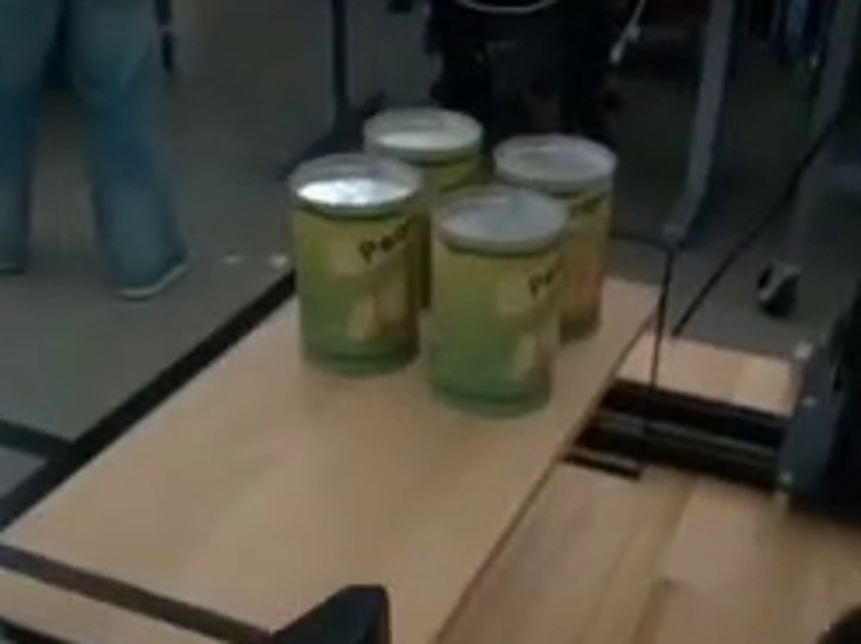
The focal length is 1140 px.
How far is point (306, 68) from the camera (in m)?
4.254
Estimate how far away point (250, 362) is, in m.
0.615
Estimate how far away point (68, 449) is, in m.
2.259
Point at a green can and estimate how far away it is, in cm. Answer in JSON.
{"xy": [498, 222], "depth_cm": 54.7}
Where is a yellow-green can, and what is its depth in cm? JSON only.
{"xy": [421, 134], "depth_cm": 63.7}
